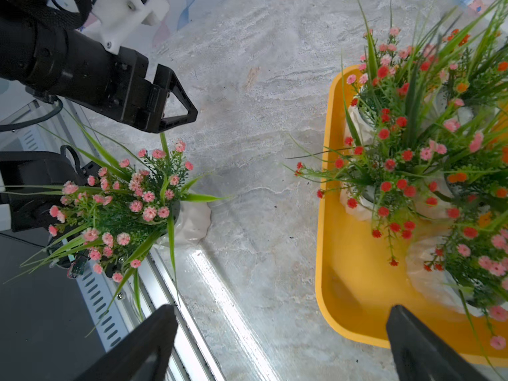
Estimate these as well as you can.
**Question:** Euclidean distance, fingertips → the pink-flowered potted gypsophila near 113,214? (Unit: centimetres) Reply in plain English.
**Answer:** About 24.2 cm straight-line.

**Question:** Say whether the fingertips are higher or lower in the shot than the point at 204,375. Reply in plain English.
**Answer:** The fingertips are higher in the shot.

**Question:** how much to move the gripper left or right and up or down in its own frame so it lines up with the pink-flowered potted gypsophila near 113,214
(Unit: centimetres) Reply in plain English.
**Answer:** Shift 19.0 cm to the left and 4.5 cm down.

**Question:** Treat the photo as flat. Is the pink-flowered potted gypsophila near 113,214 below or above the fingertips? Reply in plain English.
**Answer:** The pink-flowered potted gypsophila near 113,214 appears above the fingertips in the photo.

